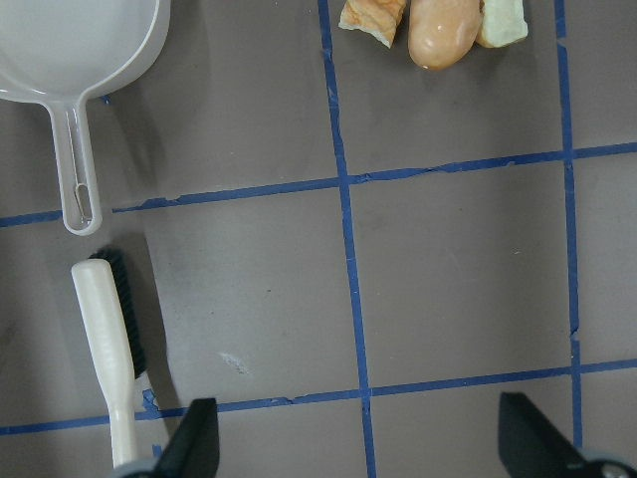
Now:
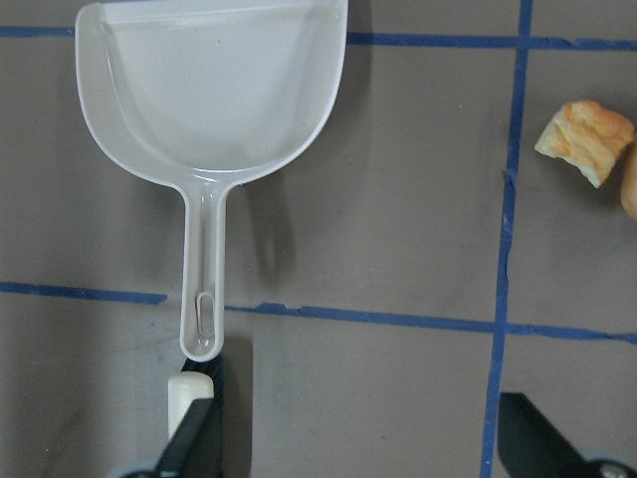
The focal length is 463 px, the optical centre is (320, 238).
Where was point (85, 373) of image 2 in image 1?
[8, 293]
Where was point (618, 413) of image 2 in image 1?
[449, 232]
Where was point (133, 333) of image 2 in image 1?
[42, 248]
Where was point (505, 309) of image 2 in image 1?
[344, 164]
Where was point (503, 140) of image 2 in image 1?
[315, 25]
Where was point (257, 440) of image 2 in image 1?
[167, 317]
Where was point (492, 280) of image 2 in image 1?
[329, 143]
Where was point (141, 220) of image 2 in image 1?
[28, 148]
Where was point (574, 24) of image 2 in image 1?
out of view
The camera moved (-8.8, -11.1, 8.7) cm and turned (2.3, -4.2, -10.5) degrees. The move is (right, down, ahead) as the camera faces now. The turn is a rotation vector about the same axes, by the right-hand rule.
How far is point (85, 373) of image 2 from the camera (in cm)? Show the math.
In image 1: (8, 293)
Lens distortion: small
Without the rotation = (8, 293) rotated by (-2.3, 4.2, 10.5) degrees = (48, 256)
Shift in y = 256 - 373 = -117 px
Pixels from centre = 256 - 238 = 18 px
Depth = (focal length * move down - pixels from centre * move ahead) / shift = (463 * (-11.1) - 18 * 8.7) / (-117) = (-5139.3 - 156.6) / (-117) = -5295.9 / (-117) = 45.3 cm
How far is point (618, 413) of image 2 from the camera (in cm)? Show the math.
In image 1: (449, 232)
Lens distortion: small
Without the rotation = (449, 232) rotated by (-2.3, 4.2, 10.5) degrees = (484, 278)
Shift in y = 278 - 413 = -135 px
Pixels from centre = 278 - 238 = 40 px
Depth = (focal length * move down - pixels from centre * move ahead) / shift = (463 * (-11.1) - 40 * 8.7) / (-135) = (-5139.3 - 348) / (-135) = -5487.3 / (-135) = 40.6 cm
